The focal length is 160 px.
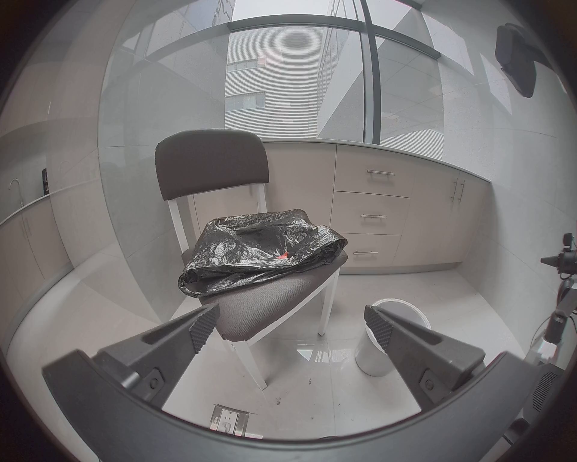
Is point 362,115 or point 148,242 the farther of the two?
point 362,115

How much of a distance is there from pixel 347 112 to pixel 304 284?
124.1 centimetres

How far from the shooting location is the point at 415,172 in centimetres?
63.9

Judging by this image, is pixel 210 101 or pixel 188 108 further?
pixel 210 101

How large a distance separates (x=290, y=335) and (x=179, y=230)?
61.5 cm

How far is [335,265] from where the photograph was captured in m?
0.38

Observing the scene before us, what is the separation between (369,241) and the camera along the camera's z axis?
2.699 ft

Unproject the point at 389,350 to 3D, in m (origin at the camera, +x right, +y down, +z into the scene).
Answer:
(0.054, 0.064, 0.061)

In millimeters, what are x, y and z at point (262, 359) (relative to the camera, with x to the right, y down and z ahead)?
(-104, 510, 507)

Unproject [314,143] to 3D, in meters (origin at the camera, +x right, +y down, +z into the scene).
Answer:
(0.117, -0.402, 0.644)

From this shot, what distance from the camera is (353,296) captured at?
815mm

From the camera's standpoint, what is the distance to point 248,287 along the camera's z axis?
0.28 m

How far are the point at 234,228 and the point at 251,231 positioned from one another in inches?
3.19

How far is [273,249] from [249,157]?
13.94 inches

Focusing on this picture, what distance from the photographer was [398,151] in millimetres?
610

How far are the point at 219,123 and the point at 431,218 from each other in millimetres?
1611

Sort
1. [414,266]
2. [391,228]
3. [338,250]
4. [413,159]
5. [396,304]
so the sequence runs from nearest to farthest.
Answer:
[338,250], [396,304], [413,159], [391,228], [414,266]

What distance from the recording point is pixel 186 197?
77.2cm

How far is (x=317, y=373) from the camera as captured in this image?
0.45 meters

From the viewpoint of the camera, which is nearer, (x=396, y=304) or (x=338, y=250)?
(x=338, y=250)

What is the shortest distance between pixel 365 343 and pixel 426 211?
2.606 ft

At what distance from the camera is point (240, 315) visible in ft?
0.76

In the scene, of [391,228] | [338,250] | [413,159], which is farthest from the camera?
[391,228]
